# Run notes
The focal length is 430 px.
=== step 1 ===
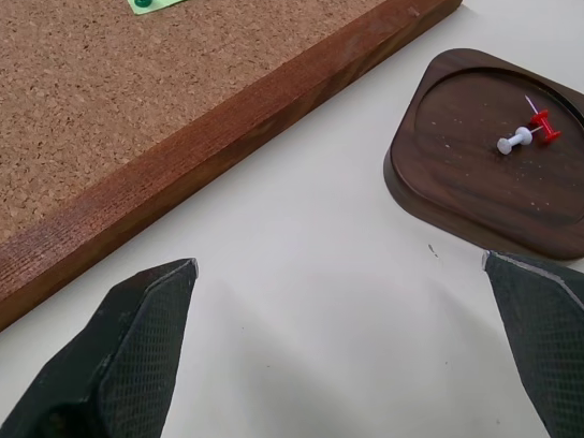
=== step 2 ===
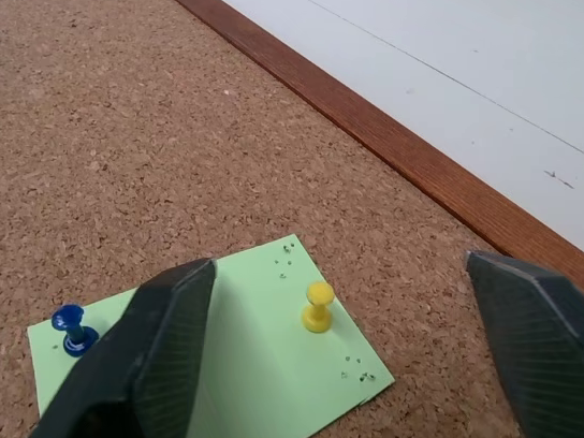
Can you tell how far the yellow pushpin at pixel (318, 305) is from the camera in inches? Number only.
3.8
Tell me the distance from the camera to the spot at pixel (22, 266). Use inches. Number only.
4.5
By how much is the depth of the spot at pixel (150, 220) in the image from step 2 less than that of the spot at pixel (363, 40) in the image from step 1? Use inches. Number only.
2.5
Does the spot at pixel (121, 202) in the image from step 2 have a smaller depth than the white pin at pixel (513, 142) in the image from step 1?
yes
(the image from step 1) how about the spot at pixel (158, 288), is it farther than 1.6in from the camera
yes
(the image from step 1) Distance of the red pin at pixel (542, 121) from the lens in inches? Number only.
7.1
